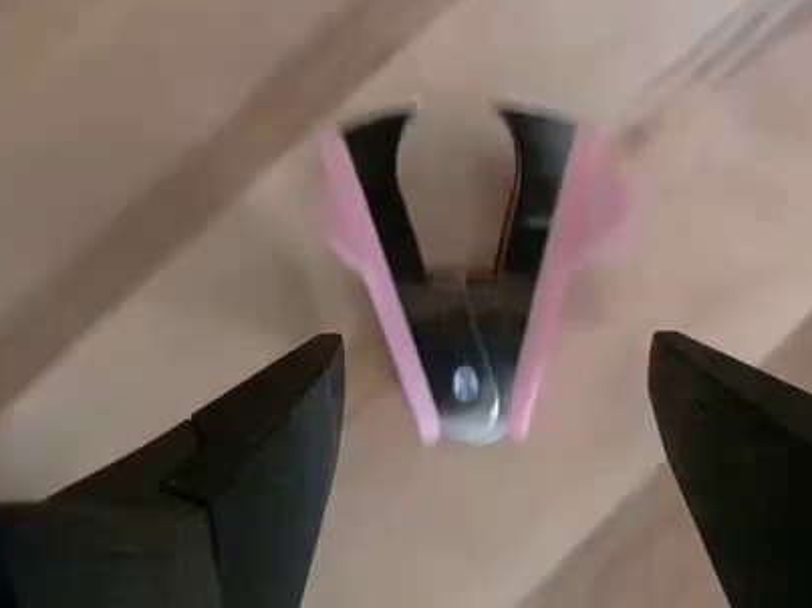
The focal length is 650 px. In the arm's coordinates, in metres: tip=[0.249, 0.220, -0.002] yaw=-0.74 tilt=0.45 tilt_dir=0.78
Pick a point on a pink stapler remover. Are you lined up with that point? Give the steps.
Pink stapler remover: at (470, 294)
Where the gripper would land: (506, 353)
Error right in the image ≈ -0.006 m
Error up in the image ≈ 0.011 m
Image right, in the arm's axes = (cos(yaw), sin(yaw)) = (cos(-0.74), sin(-0.74)) = (0.738, -0.674)
Image up, in the arm's axes = (-sin(yaw), cos(yaw)) = (0.674, 0.738)
Move = error right × image right + error up × image up = -0.006 × (0.738, -0.674) + 0.011 × (0.674, 0.738) = (0.003, 0.012) m
Target = tip + move = (0.249, 0.220) + (0.003, 0.012) = (0.252, 0.232) m
Length of the move = √(0.003² + 0.012²) = 0.012 m
Lined up (within 0.02 m)? 0.012 < 0.02, so yes
